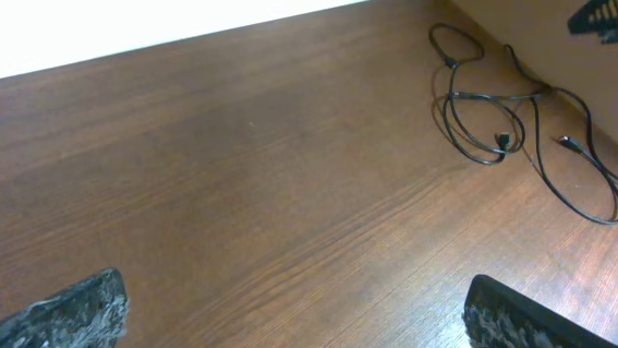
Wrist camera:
In this photo, of the brown panel at pixel x=543, y=24 and the point at x=268, y=214, the one closer to the camera is the point at x=268, y=214.
The estimated depth of the point at x=358, y=95 from the camera is 61.5 centimeters.
The segment joining the brown panel at pixel x=543, y=24 and the point at x=366, y=187 has a length of 64.0 centimeters.
